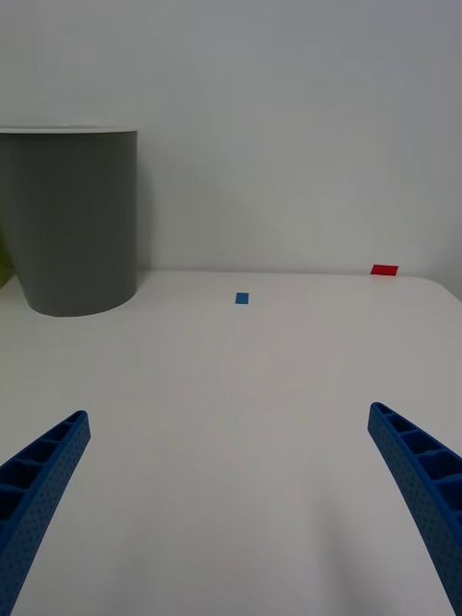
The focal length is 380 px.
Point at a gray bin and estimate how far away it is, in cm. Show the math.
Position in the image: (78, 220)
Edge pixels: (68, 129), (68, 316)
Span in pixels = 316 − 129 = 187 px
Physical span ≈ 23.3 cm
Distance = focal length × physical span / span in pixels = 380 × 23.3 / 187 = 47.3 cm
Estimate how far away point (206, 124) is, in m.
0.554
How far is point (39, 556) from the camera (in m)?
0.233
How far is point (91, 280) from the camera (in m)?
0.494
